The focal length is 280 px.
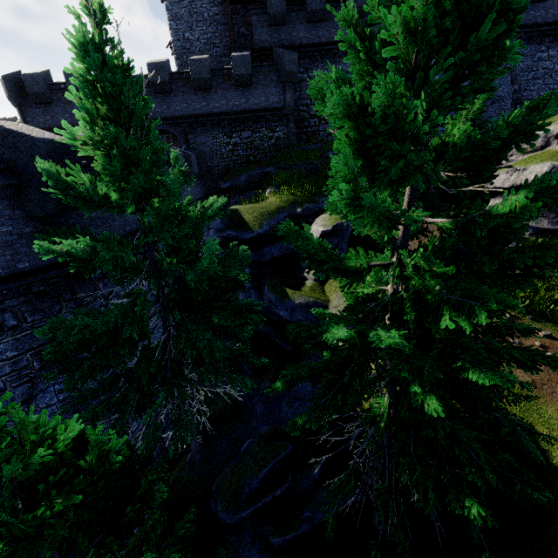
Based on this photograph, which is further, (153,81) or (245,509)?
(153,81)

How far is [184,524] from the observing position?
22.7 feet

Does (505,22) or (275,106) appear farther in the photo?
(275,106)

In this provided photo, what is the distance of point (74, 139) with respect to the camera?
5.64 m

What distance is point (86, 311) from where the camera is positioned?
21.5ft

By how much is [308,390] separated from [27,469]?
30.6 ft

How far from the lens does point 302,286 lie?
44.1 feet

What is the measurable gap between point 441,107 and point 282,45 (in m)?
24.7

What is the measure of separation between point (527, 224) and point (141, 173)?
23.1 feet

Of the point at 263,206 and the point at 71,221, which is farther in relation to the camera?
the point at 263,206

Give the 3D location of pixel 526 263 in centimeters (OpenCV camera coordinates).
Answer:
(314, -19, 354)

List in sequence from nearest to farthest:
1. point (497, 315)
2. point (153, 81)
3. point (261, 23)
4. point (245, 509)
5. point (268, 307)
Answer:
point (497, 315) → point (245, 509) → point (268, 307) → point (153, 81) → point (261, 23)

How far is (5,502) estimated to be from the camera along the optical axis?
2691 millimetres

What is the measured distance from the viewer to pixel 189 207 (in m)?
8.10

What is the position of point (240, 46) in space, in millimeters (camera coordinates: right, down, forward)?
(-3329, -19935, 23938)

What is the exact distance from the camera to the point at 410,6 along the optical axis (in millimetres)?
3158

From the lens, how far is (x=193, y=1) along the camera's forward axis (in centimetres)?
2273

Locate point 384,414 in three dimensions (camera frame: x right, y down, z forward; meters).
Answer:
(2.14, 2.74, 5.64)

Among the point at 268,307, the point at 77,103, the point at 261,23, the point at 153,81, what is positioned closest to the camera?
the point at 77,103

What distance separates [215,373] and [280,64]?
22094mm

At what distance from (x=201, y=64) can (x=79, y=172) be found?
60.9ft

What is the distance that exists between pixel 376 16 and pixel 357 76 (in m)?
0.64

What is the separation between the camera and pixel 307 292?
13.1m
